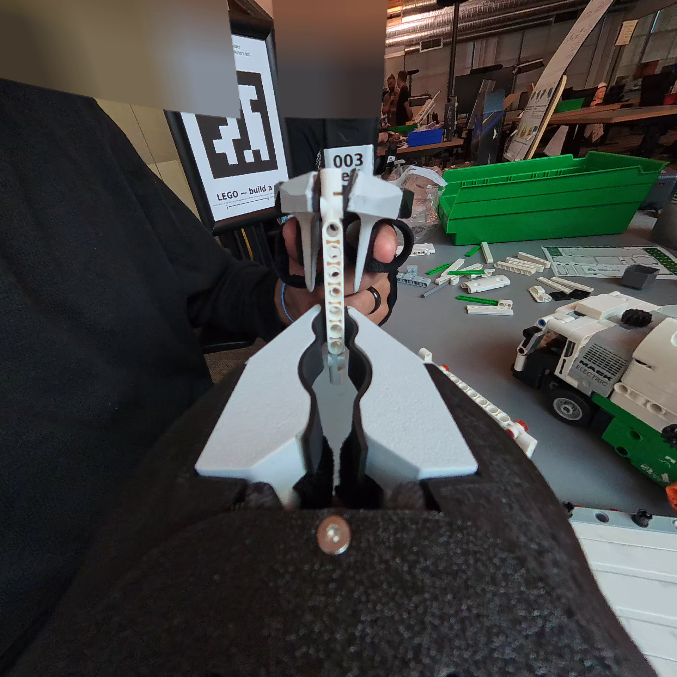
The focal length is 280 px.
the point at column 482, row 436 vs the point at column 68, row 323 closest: the point at column 482, row 436
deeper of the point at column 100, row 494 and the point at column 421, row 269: the point at column 421, row 269
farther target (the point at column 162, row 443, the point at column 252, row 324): the point at column 252, row 324
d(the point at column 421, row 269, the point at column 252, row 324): 28.4 centimetres
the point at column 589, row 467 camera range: 18.6 centimetres
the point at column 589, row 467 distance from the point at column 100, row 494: 34.6 centimetres
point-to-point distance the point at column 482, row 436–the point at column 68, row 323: 27.2 centimetres
